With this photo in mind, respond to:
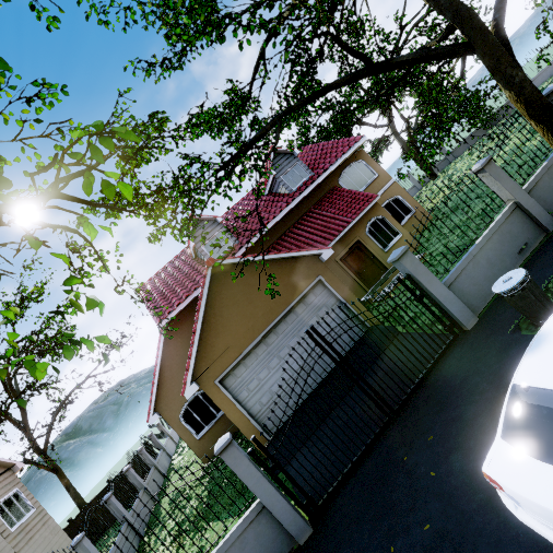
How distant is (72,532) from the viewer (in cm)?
2239

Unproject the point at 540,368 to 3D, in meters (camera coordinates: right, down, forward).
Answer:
(2.97, 1.03, 4.15)

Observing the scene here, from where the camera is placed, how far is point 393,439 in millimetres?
7527

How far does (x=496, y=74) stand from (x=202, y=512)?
14.7 m

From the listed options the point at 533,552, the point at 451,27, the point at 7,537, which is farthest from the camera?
the point at 7,537

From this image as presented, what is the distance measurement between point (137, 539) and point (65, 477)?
39.5 feet

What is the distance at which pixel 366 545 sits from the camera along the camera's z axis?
592 centimetres

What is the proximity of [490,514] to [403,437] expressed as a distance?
8.17ft

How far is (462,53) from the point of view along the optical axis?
23.9 feet

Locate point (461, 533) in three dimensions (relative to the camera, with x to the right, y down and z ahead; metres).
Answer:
(2.44, 3.40, 4.93)

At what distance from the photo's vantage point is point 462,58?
8.81m

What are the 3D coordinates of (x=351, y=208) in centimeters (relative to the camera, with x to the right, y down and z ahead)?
(380, -355, 1803)

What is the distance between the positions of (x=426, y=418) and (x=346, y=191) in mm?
14079

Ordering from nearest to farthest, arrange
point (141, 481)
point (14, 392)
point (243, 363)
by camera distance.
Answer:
point (243, 363), point (141, 481), point (14, 392)

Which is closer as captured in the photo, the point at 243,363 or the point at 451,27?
the point at 451,27

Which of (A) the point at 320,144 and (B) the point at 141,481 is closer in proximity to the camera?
(B) the point at 141,481

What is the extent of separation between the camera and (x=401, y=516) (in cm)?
586

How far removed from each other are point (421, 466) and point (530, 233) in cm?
686

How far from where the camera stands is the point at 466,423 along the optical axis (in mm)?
6364

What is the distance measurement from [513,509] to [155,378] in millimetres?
15163

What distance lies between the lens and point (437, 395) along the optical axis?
7.58m

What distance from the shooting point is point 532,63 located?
59.8 m

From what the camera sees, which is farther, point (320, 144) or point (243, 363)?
point (320, 144)
